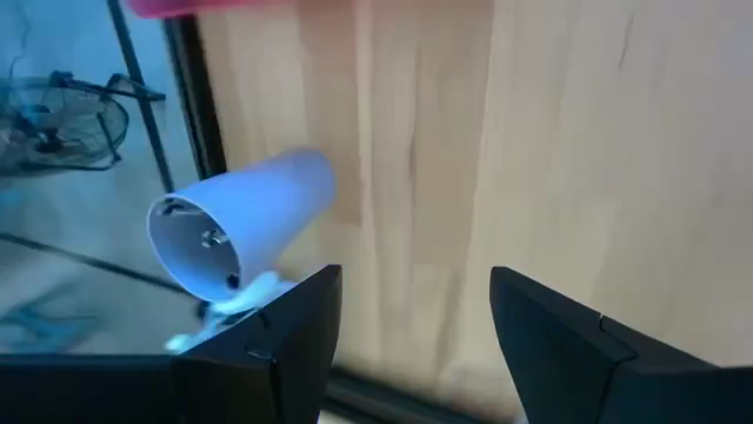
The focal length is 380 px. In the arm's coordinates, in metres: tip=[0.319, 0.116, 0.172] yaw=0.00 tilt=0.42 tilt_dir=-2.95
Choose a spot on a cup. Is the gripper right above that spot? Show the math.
Cup: pixel (240, 230)
Spot straight below the gripper: (502, 144)
Gap right in the image ≈ -0.125 m
Gap up in the image ≈ -0.035 m
Image right, in the arm's axes = (cos(yaw), sin(yaw)) = (cos(0.00), sin(0.00)) = (1.000, 0.000)
Image up, in the arm's axes = (-sin(yaw), cos(yaw)) = (0.000, 1.000)
Move = gap right · image right + gap up · image up = -0.125 · (1.000, 0.000) + (-0.035) · (0.000, 1.000) = (-0.125, -0.035) m
Goal = tip + move = (0.319, 0.116) + (-0.125, -0.035) = (0.194, 0.081) m
Distance to move = √((-0.125)² + (-0.035)²) = 0.130 m
Lined up (within 0.02 m)? 0.130 ≥ 0.02, so no
